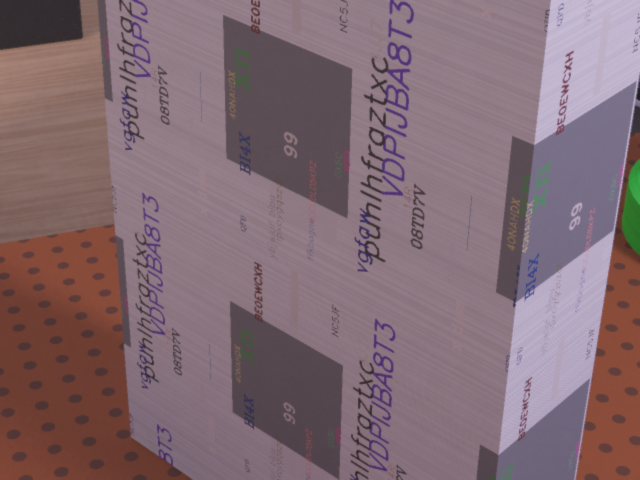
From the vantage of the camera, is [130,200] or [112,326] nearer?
[130,200]

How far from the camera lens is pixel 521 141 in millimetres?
398

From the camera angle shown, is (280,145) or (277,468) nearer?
(280,145)

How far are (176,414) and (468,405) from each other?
0.554 feet

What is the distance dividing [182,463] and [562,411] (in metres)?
0.186

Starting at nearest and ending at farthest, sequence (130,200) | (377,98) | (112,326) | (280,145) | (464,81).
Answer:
1. (464,81)
2. (377,98)
3. (280,145)
4. (130,200)
5. (112,326)

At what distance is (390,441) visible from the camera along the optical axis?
497 millimetres

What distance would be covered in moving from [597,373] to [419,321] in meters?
0.232

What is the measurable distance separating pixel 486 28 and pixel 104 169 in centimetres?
186.1

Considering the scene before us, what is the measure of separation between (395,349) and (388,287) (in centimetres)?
2.4

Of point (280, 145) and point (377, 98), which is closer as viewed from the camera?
point (377, 98)

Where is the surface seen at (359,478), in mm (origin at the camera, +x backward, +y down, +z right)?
(-518, 87, 14)

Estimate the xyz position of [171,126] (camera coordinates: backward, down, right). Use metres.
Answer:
(-0.508, -0.041, -0.053)

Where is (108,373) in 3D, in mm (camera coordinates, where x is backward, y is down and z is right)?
(-661, 62, -99)

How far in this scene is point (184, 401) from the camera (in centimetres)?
58.0

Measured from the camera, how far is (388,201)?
0.446 m

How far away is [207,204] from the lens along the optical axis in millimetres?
513

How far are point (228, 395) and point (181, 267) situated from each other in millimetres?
55

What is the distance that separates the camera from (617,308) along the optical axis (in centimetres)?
71.0

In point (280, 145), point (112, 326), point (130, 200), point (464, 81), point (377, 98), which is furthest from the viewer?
point (112, 326)

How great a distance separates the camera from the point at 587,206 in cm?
43.8

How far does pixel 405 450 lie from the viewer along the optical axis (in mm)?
493

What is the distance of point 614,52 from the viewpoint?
1.348 feet
